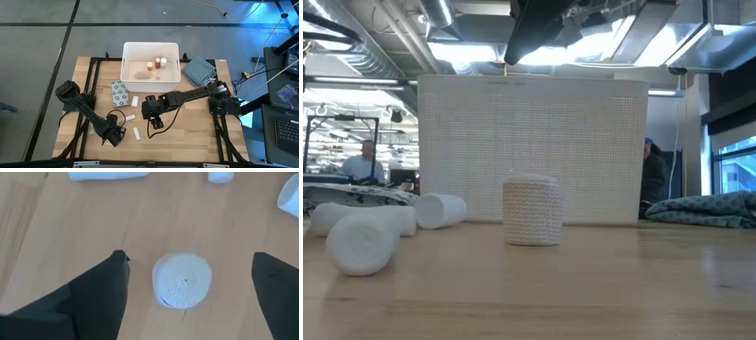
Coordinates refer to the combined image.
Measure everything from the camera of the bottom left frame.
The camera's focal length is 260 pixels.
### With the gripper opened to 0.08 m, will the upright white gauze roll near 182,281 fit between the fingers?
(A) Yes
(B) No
A

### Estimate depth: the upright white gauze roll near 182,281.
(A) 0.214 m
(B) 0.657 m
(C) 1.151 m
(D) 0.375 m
A

